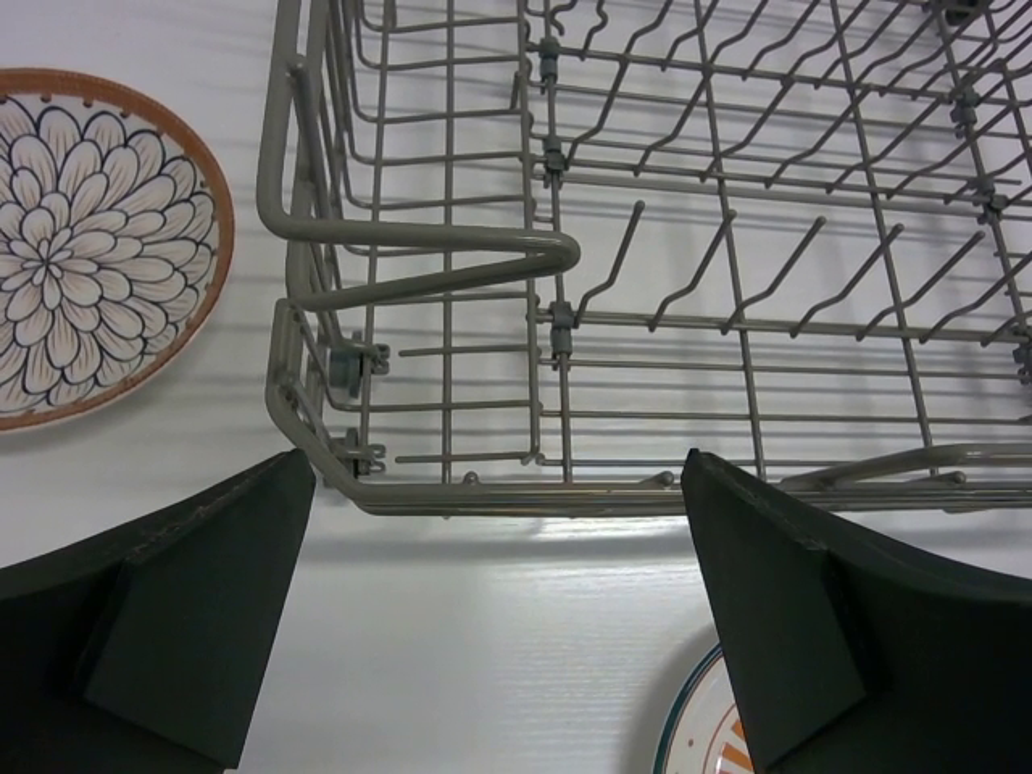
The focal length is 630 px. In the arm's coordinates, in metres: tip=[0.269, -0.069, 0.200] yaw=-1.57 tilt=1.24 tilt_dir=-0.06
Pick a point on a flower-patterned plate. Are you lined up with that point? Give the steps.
Flower-patterned plate: at (116, 208)
Where the gripper would land if lowered straight down: (466, 513)
Gap right in the image ~ -0.196 m
Gap up in the image ~ 0.191 m
Image right, in the arm's axes = (cos(yaw), sin(yaw)) = (cos(-1.57), sin(-1.57)) = (0.001, -1.000)
Image up, in the arm's axes = (-sin(yaw), cos(yaw)) = (1.000, 0.001)
Move = gap right * image right + gap up * image up = -0.196 * (0.001, -1.000) + 0.191 * (1.000, 0.001) = (0.191, 0.196) m
New position = tip + move = (0.269, -0.069) + (0.191, 0.196) = (0.460, 0.127) m
Length of the move = sqrt(0.191**2 + 0.196**2) = 0.274 m
Lined up (within 0.02 m)? 0.274 >= 0.02, so no
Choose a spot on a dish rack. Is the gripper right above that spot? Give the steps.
Dish rack: at (600, 237)
Where the gripper would land if lowered straight down: (466, 513)
Gap right in the image ~ 0.092 m
Gap up in the image ~ 0.198 m
Image right, in the arm's axes = (cos(yaw), sin(yaw)) = (cos(-1.57), sin(-1.57)) = (0.001, -1.000)
Image up, in the arm's axes = (-sin(yaw), cos(yaw)) = (1.000, 0.001)
Move = gap right * image right + gap up * image up = 0.092 * (0.001, -1.000) + 0.198 * (1.000, 0.001) = (0.198, -0.092) m
New position = tip + move = (0.269, -0.069) + (0.198, -0.092) = (0.467, -0.161) m
Length of the move = sqrt(0.198**2 + (-0.092)**2) = 0.218 m
Lined up (within 0.02 m)? 0.218 >= 0.02, so no
